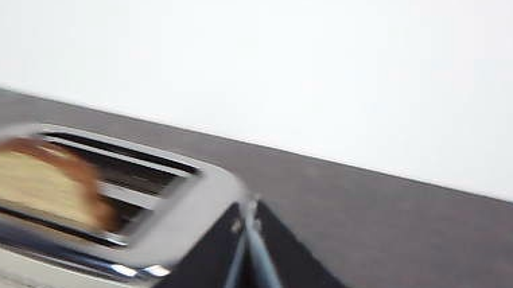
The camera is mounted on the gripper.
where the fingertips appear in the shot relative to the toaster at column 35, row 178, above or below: below
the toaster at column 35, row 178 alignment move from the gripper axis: 15 cm left, 13 cm down
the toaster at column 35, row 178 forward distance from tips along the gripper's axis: 27 cm
